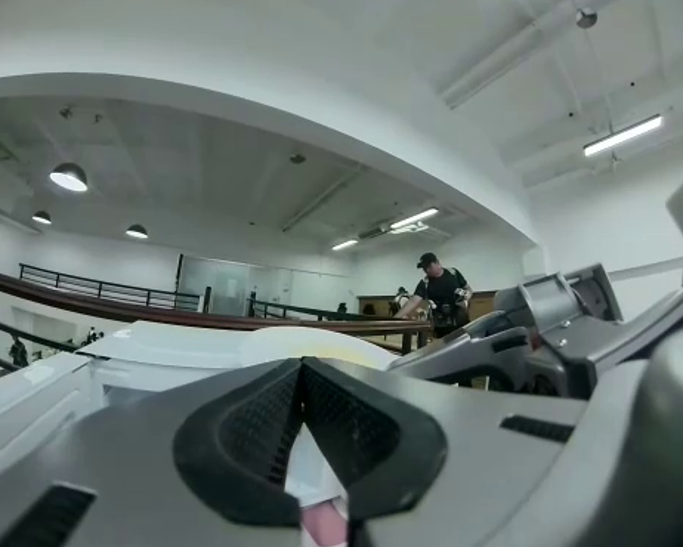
- Need depth of the spot at x=467, y=266 from the camera. No need to be exact.
- Estimated at 15 feet.
- Need depth of the spot at x=237, y=244 from the camera. No need to be exact.
- Estimated at 15 feet.
- Need depth of the spot at x=281, y=147 from the camera. No need to be exact.
- Estimated at 9 feet.
- Need depth of the spot at x=490, y=293 from the camera. No need to be exact.
- Estimated at 14 feet.
- Need depth of the spot at x=475, y=126 from the camera. No need to be exact.
- Estimated at 8 feet.
- Need depth of the spot at x=219, y=238 from the camera. No need to be exact.
- Estimated at 15 feet.
- What distance separates the spot at x=490, y=293 from the spot at x=237, y=244? No need to be exact.
- 18 feet or so.
